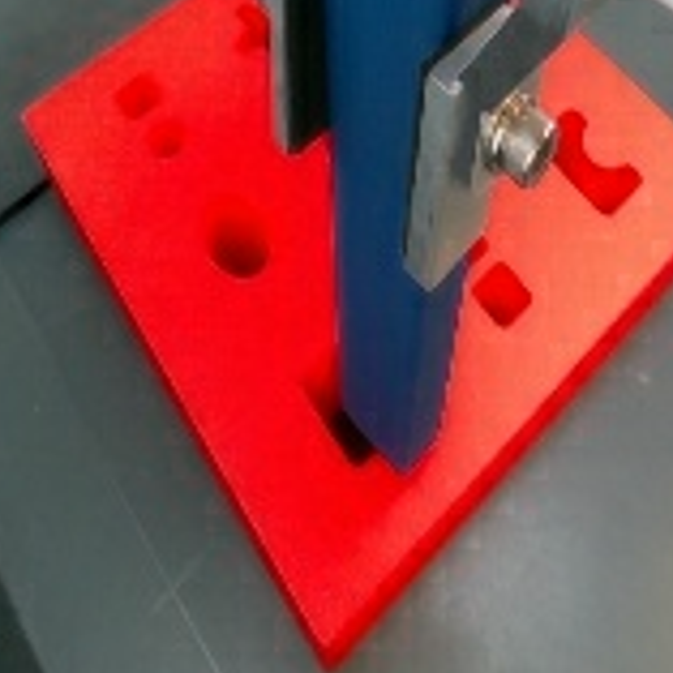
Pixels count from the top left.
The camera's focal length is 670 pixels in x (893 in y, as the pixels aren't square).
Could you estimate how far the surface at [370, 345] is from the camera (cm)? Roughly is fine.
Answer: 20 cm
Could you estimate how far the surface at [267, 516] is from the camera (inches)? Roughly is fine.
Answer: 9 in
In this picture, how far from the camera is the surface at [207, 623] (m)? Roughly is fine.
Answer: 0.27 m
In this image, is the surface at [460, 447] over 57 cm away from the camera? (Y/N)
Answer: N
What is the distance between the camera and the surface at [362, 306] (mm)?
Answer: 194 mm
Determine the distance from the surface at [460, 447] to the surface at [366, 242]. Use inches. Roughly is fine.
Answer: 4 in
